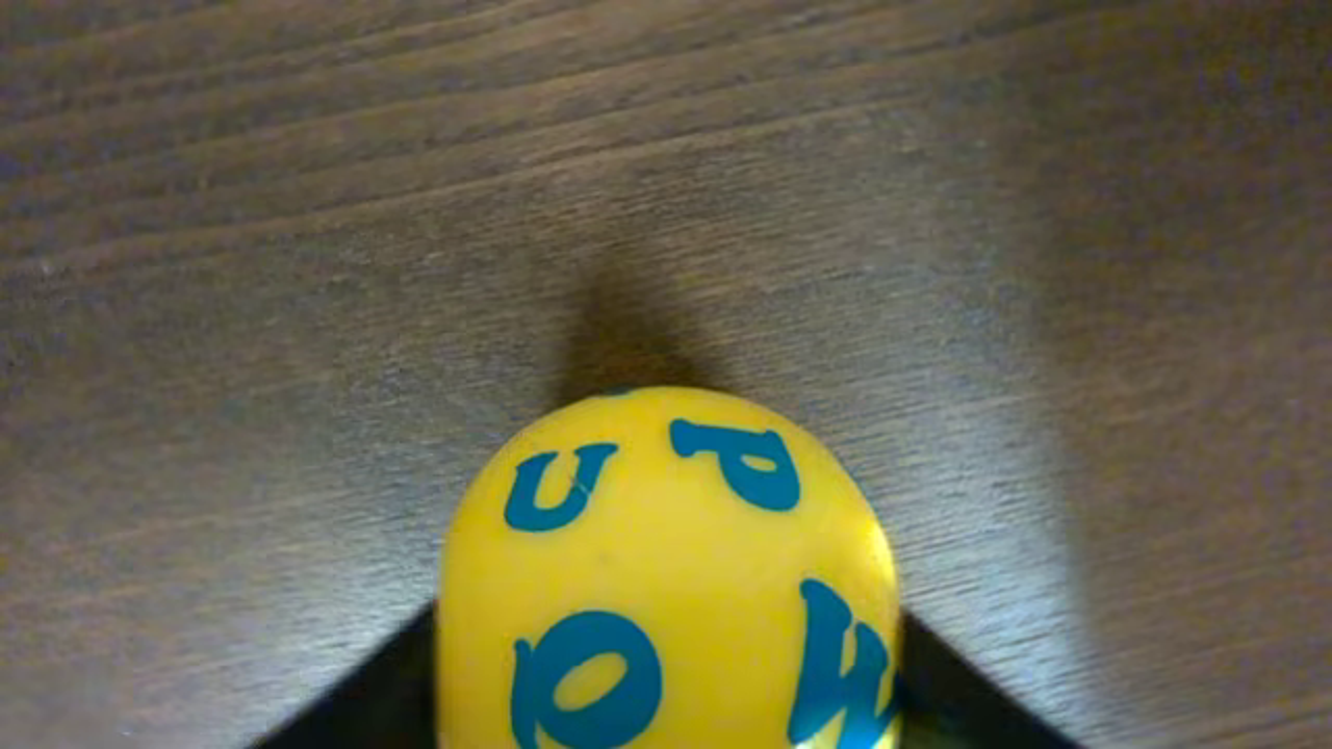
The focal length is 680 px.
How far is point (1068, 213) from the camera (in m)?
0.111
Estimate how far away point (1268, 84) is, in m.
0.106
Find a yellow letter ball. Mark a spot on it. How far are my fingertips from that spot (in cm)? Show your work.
Where the fingertips would meet: pixel (661, 615), depth ≈ 9.5 cm
Yellow letter ball: pixel (669, 596), depth ≈ 6.4 cm
Ahead = object depth − fingertip depth = 6.4 − 9.5 = -3.1 cm
Right of the fingertips ≈ 0.1 cm
Down from the fingertips ≈ -1.3 cm
Total distance = √(ahead² + right² + down²) = √((-3.1)² + 0.1² + (-1.3)²) = 3.4 cm
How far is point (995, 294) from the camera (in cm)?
11.5
